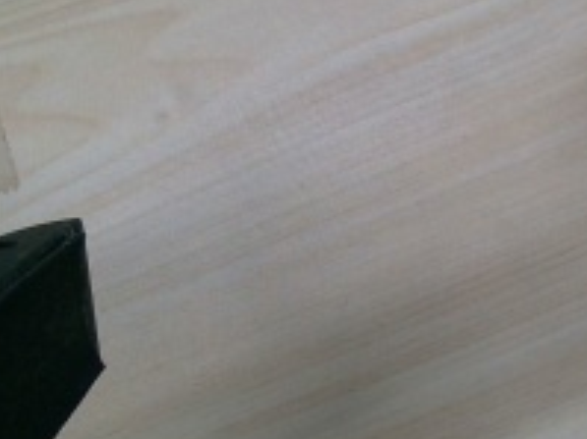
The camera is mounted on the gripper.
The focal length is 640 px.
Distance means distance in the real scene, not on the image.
- the spot at (x=278, y=81) distance from the spot at (x=81, y=381): 3.9 inches
- Euclidean distance the spot at (x=169, y=402) to the spot at (x=494, y=246): 3.4 inches
- sensor-to-spot at (x=81, y=381) distance: 3.7 inches
